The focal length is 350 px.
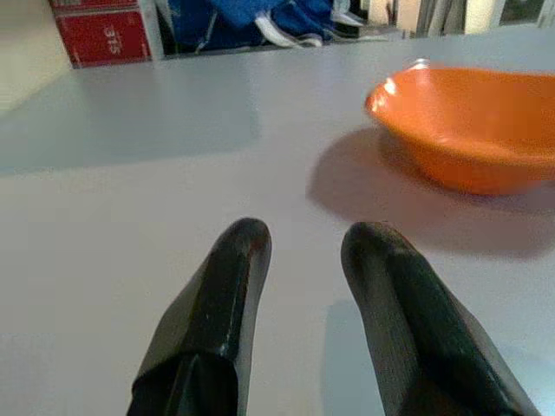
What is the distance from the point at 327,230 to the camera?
8.80 inches

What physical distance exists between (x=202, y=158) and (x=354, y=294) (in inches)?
9.53

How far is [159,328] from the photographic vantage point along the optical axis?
65mm

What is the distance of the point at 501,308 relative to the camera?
0.17 m

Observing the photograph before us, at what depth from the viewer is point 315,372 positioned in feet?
0.47

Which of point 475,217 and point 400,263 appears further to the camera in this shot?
point 475,217

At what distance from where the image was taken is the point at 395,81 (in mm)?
301

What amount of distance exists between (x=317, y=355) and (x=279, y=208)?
0.12 m

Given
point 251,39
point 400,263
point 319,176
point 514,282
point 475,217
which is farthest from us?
point 251,39

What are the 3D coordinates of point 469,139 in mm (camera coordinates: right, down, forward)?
(170, -62, 317)

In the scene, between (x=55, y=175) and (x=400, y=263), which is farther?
(x=55, y=175)

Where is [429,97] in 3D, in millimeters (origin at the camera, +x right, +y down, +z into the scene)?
(135, -101, 320)

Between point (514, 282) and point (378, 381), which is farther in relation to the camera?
point (514, 282)

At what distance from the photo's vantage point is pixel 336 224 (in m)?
0.23

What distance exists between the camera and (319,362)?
0.474ft

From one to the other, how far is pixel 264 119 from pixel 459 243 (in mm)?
239

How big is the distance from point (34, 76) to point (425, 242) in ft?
2.01

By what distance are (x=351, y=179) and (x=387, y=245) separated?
0.642ft

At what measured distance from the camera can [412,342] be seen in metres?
0.06

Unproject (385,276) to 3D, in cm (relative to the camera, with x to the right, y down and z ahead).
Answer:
(2.2, 1.4, 7.4)

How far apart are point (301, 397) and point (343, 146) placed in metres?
0.23

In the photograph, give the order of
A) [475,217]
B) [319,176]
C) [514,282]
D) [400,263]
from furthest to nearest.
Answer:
[319,176]
[475,217]
[514,282]
[400,263]

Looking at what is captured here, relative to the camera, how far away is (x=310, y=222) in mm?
231
